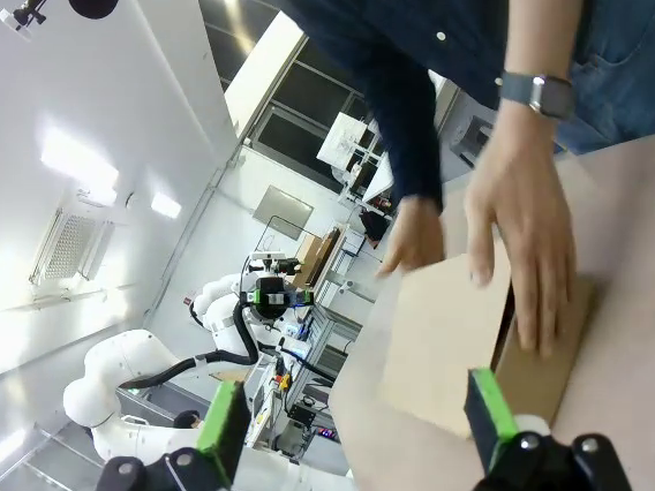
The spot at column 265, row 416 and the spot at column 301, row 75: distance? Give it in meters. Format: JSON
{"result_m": 5.50}

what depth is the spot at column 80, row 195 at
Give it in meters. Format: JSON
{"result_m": 2.50}

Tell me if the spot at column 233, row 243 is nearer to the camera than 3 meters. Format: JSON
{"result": false}

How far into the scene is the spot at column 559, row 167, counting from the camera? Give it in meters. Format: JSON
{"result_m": 0.52}

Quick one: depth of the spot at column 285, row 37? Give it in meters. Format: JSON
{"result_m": 6.02}

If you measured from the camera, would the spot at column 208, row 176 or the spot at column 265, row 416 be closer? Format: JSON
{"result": "spot at column 265, row 416"}

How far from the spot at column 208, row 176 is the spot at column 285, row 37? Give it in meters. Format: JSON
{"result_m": 2.60}

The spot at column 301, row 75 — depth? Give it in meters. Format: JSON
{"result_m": 6.29}

